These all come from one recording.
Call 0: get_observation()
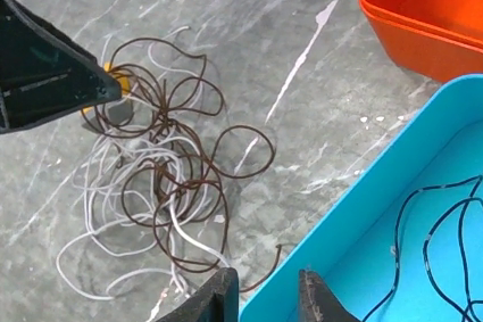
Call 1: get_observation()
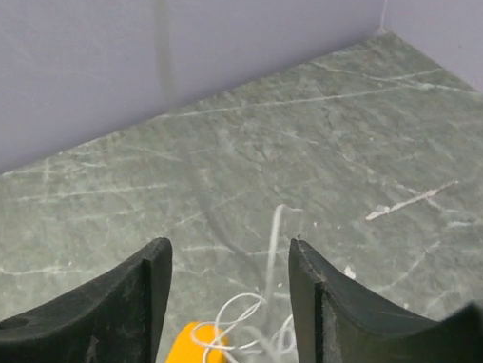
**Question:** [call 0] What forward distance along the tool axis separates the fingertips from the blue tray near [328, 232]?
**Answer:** The blue tray near [328, 232]: 7.9 cm.

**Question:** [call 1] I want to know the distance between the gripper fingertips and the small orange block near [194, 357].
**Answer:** About 20.0 cm straight-line.

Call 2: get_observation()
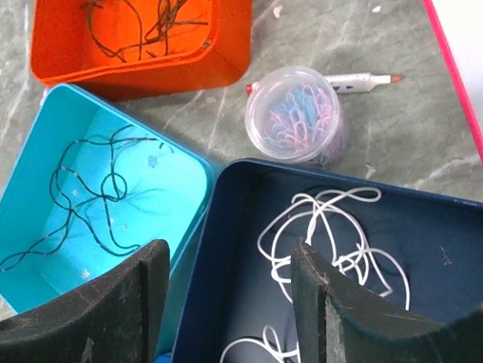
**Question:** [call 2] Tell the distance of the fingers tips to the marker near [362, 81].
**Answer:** 18.5 cm in a straight line.

